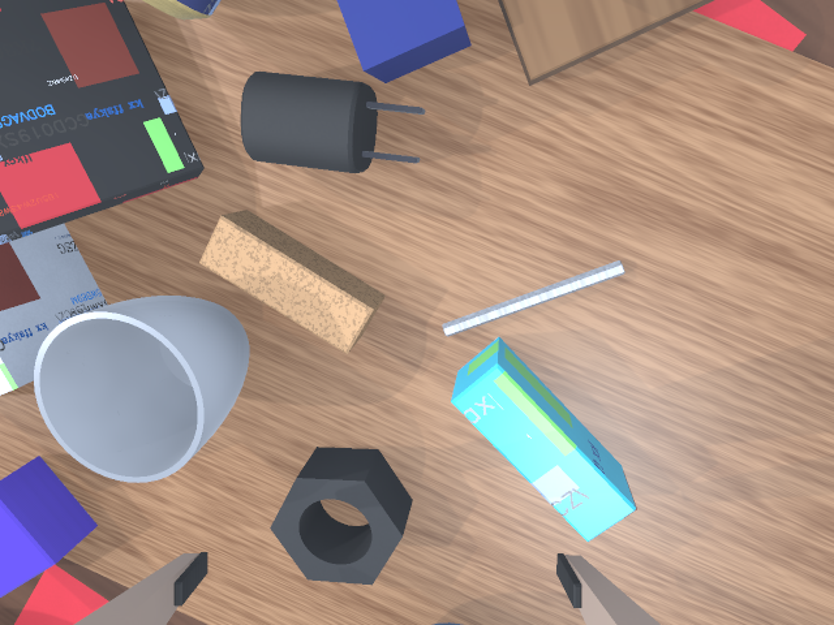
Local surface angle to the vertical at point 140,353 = 17 degrees
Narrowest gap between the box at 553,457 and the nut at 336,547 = 41 mm
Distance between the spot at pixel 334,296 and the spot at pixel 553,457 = 77 mm
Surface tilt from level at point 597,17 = 0 degrees
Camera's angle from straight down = 18 degrees
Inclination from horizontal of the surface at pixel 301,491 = 0 degrees
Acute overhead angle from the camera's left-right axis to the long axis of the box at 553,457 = 46 degrees
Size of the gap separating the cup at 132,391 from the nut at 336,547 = 29 mm
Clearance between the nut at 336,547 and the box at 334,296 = 41 mm
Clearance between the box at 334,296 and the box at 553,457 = 32 mm
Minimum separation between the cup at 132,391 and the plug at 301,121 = 46 mm
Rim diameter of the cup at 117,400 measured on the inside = 46 mm
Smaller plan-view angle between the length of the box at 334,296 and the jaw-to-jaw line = 30 degrees
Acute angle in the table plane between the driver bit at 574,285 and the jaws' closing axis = 23 degrees
